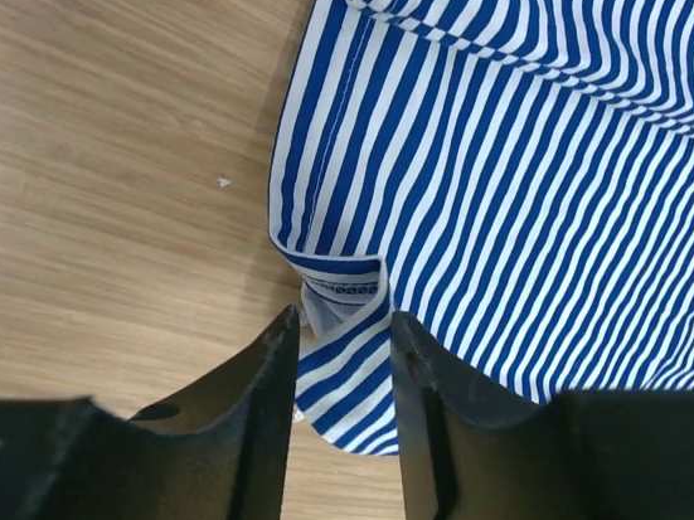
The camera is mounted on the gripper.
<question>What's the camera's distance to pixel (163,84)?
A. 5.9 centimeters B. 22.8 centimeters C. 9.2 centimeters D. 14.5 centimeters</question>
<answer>D.</answer>
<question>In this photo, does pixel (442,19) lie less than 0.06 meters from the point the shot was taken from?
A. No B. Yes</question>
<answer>A.</answer>
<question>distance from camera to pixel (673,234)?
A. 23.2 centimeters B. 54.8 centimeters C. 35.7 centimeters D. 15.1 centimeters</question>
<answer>A.</answer>
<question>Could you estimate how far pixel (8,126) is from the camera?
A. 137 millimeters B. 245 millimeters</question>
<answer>A.</answer>
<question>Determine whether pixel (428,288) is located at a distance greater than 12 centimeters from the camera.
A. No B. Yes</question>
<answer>B.</answer>
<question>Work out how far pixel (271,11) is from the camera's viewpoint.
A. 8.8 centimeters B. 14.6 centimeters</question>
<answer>B.</answer>
